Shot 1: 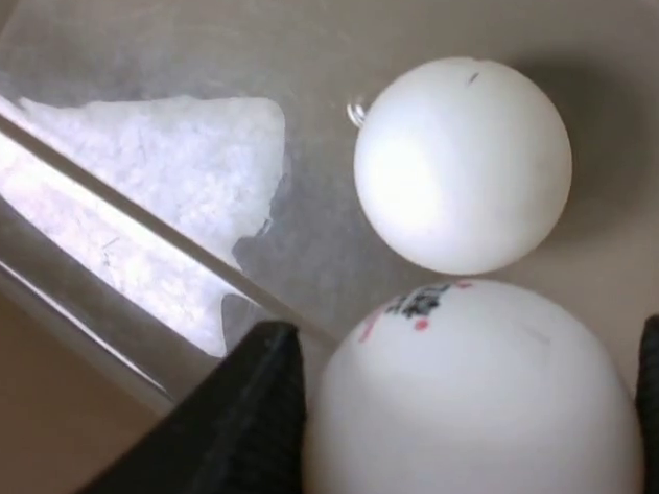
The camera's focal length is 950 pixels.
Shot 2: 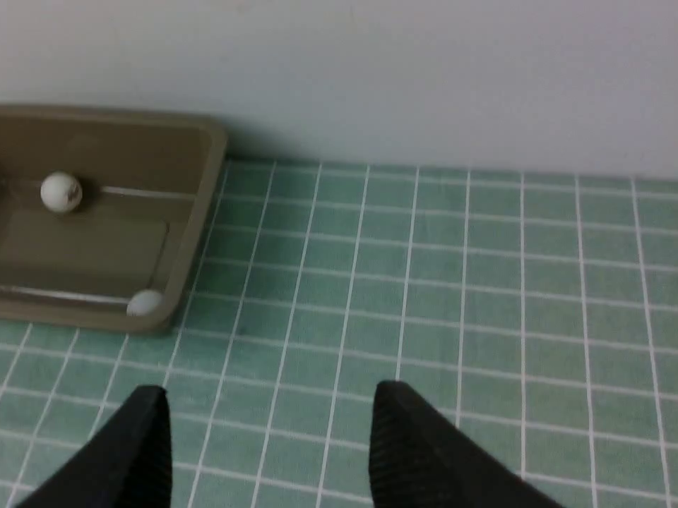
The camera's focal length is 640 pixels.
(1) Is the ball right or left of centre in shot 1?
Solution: right
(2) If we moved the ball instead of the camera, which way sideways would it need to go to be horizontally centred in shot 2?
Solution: right
